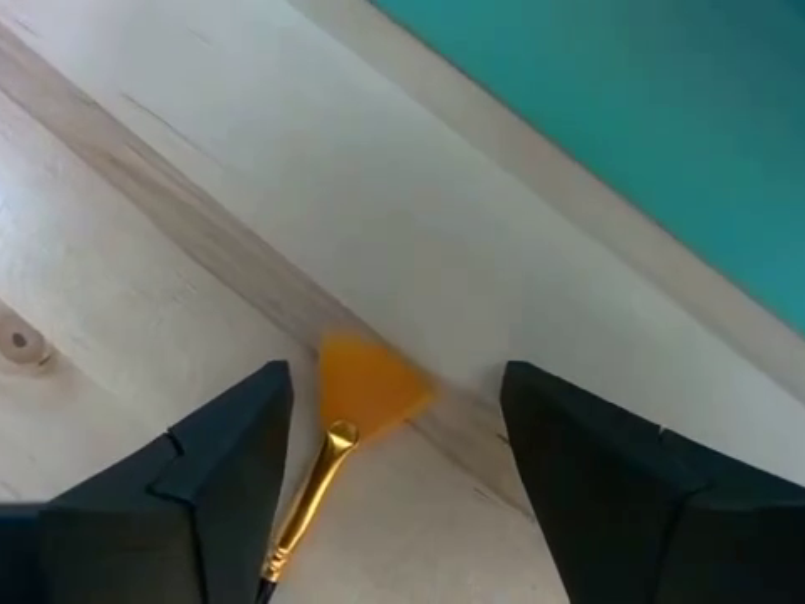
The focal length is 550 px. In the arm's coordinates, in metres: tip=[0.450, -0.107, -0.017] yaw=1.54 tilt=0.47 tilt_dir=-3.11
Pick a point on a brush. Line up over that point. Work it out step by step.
Brush: at (378, 391)
Spot straight below the gripper: (409, 389)
Gap right in the image ~ -0.006 m
Gap up in the image ~ 0.000 m
Image right, in the arm's axes = (cos(yaw), sin(yaw)) = (cos(1.54), sin(1.54)) = (0.031, 1.000)
Image up, in the arm's axes = (-sin(yaw), cos(yaw)) = (-1.000, 0.031)
Move = gap right * image right + gap up * image up = -0.006 * (0.031, 1.000) + 0.000 * (-1.000, 0.031) = (0.000, -0.006) m
Target = tip + move = (0.450, -0.107) + (0.000, -0.006) = (0.450, -0.113) m
Distance to move = sqrt(0.000**2 + (-0.006)**2) = 0.006 m
Lined up before moving (within 0.02 m)? 0.006 < 0.02, so yes
